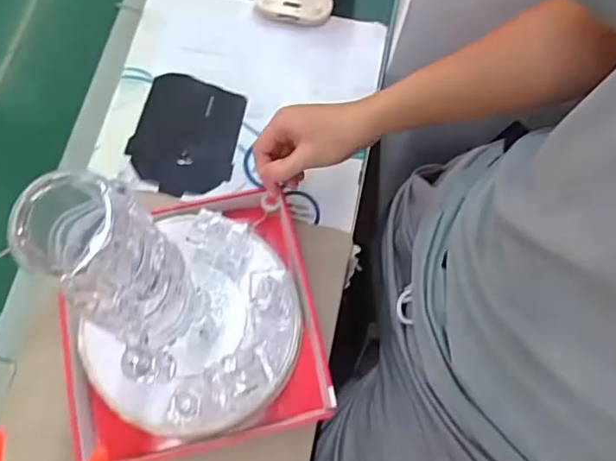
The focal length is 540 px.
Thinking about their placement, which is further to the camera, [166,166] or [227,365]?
[166,166]

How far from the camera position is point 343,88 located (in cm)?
67.7

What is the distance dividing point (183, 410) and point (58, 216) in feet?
0.756

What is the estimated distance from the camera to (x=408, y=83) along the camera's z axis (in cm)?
47.7

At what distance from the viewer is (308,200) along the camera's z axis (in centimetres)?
61.4

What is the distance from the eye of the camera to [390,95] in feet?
1.592

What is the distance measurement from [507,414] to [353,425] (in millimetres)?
232

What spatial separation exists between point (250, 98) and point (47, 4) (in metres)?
0.760

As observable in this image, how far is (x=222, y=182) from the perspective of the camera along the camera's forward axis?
616mm

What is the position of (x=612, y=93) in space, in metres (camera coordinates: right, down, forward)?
(0.166, -0.075, 0.302)

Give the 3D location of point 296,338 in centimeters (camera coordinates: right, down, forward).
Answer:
(-1.2, 10.7, 54.2)

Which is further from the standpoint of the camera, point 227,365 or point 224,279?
point 224,279

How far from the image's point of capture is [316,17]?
0.681m

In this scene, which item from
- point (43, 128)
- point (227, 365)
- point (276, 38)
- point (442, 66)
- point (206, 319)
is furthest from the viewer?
point (43, 128)

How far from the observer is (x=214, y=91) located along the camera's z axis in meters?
0.649

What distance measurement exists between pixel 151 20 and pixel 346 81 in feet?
0.824

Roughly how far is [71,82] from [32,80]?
3.11 inches

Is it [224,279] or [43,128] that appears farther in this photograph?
[43,128]

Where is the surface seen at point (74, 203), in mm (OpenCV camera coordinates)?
(-109, -13, 251)

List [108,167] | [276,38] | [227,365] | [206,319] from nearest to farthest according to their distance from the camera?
1. [227,365]
2. [206,319]
3. [108,167]
4. [276,38]

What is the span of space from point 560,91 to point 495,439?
297 millimetres

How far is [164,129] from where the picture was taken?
62.5 cm

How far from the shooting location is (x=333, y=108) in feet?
1.685
